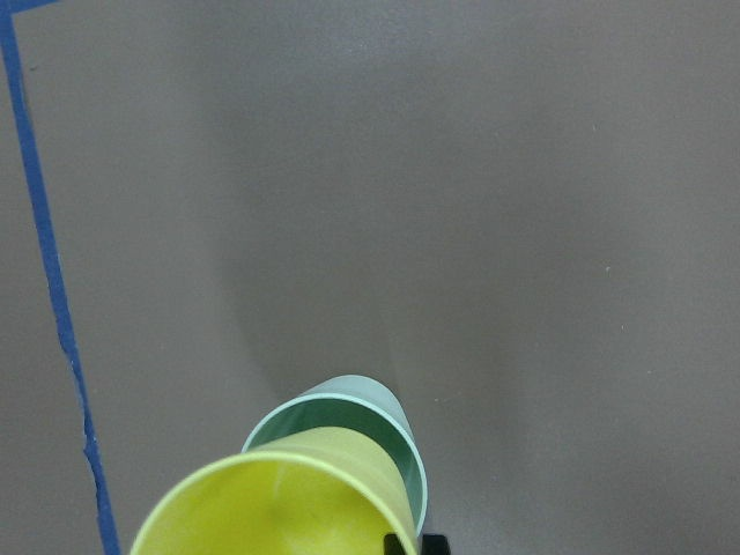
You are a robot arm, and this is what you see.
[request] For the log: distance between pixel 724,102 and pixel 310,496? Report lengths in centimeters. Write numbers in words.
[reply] twenty-eight centimetres
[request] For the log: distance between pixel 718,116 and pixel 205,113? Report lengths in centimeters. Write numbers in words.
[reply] twenty-eight centimetres
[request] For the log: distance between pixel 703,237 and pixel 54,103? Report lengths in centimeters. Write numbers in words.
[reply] thirty-seven centimetres
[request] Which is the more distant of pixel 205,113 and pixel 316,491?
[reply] pixel 205,113
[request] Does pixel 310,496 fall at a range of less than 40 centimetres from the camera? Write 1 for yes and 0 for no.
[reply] 1
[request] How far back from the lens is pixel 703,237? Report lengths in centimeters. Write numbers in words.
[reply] twenty-eight centimetres
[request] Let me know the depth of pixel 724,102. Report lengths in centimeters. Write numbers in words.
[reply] twenty-eight centimetres
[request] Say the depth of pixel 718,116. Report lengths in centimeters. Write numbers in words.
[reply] twenty-eight centimetres
